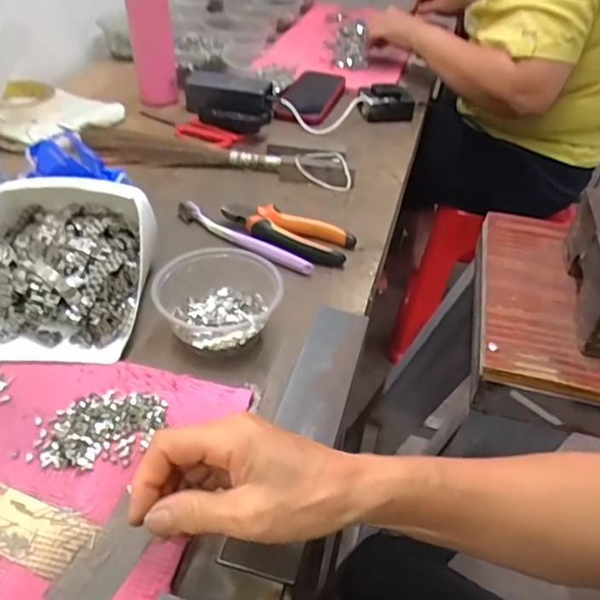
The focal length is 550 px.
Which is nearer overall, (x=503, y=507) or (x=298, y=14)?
(x=503, y=507)

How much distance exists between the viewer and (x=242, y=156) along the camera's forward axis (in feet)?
2.330

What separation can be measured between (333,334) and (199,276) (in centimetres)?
13.8

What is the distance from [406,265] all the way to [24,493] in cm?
120.3

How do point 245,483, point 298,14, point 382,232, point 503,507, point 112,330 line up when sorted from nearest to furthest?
point 245,483
point 503,507
point 112,330
point 382,232
point 298,14

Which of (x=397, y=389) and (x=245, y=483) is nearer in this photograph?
(x=245, y=483)

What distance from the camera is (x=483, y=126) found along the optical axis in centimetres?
102.8

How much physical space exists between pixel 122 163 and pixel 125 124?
150 mm

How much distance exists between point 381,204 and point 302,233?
13.1 cm

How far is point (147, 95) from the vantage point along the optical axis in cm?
86.1

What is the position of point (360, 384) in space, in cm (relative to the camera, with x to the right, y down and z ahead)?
(16.1, 22.4, 145.4)

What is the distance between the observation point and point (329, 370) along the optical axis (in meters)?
0.458

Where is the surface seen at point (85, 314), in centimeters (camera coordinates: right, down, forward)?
(-17.9, 1.2, 46.1)

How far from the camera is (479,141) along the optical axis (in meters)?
1.058

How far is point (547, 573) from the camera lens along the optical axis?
13.24 inches

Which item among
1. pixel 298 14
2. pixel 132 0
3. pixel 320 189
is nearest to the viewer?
pixel 320 189

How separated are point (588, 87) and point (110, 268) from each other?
0.892 metres

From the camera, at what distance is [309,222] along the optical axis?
599 millimetres

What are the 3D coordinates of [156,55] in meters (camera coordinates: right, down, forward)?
(-0.215, -0.365, 0.822)

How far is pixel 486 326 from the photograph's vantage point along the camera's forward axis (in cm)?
56.6

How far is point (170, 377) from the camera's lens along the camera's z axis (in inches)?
17.13

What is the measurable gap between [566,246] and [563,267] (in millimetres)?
26

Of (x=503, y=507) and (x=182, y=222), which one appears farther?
(x=182, y=222)
